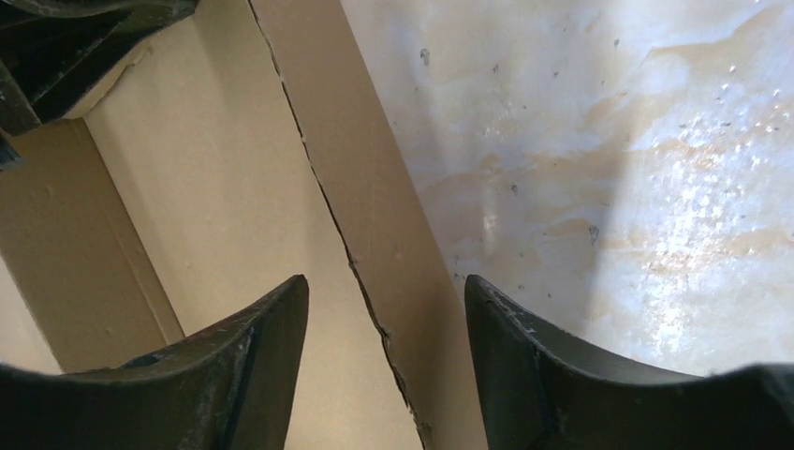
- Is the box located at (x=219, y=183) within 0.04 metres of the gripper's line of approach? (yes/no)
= No
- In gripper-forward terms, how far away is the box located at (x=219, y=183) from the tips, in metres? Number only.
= 0.067
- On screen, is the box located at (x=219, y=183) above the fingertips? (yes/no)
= Yes
